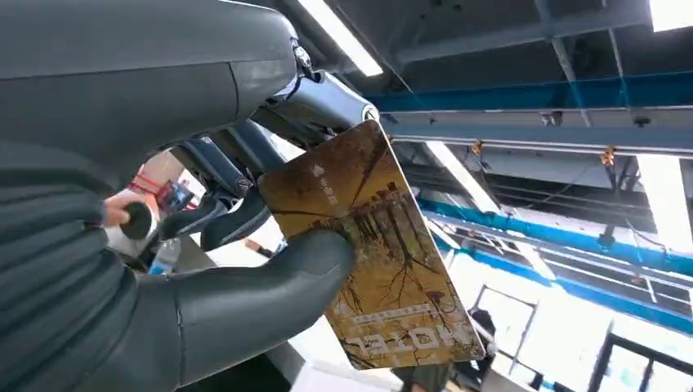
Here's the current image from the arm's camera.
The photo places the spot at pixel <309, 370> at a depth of 48.0 centimeters.
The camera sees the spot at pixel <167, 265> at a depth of 113.9 centimeters.
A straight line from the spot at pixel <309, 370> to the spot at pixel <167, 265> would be 85.7 centimeters long.
